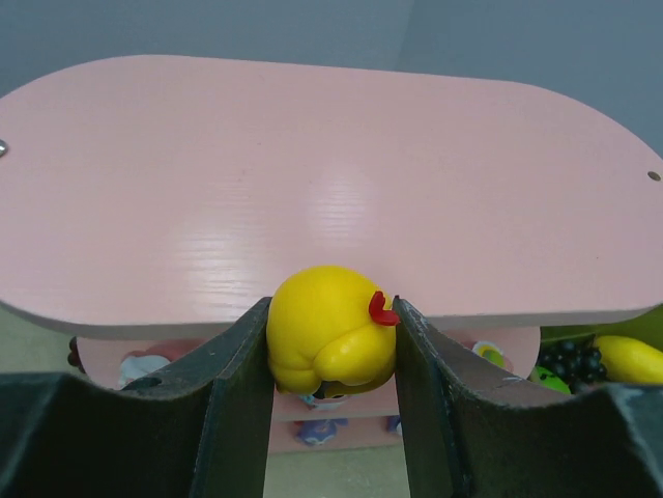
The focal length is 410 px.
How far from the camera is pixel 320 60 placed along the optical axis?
23.62 inches

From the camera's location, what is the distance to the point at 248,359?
3.68 inches

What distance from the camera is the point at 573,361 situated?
0.493 m

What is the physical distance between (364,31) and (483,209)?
0.502 meters

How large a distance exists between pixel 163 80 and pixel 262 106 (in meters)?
0.060

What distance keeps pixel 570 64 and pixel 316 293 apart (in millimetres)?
534

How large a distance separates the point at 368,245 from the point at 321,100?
0.351ft

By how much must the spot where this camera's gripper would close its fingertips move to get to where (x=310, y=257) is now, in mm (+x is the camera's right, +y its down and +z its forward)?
(-12, -17, 31)

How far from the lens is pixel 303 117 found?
0.763 ft

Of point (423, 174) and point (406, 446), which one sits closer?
point (406, 446)

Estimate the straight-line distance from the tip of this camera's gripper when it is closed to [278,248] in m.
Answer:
0.045

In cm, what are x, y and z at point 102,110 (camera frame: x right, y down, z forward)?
(-12.6, -7.7, 21.3)

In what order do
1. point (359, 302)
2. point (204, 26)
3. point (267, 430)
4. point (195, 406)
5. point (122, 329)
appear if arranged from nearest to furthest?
point (195, 406), point (359, 302), point (267, 430), point (122, 329), point (204, 26)

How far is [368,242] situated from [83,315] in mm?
119

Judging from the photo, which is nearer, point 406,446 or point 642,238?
point 406,446

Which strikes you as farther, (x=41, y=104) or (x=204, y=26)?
(x=204, y=26)

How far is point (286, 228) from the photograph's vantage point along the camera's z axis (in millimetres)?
187

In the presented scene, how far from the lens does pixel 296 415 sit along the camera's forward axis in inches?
11.91

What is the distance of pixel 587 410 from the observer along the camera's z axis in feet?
0.123

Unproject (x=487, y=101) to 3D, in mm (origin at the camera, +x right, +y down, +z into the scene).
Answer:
(98, -102, 269)

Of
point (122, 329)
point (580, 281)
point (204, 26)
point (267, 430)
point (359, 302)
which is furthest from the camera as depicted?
point (204, 26)

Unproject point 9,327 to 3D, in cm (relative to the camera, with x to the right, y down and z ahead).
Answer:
(-40.2, 8.8, 49.1)

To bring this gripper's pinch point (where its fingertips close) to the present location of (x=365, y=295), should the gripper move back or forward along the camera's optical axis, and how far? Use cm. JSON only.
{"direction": "back", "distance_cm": 4.8}

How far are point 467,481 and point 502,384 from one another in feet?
0.057

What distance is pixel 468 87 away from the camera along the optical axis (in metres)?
0.275

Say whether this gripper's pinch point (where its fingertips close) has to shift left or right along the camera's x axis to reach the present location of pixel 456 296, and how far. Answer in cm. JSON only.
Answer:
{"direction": "right", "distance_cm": 5.3}

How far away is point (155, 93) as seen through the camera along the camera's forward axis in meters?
0.226
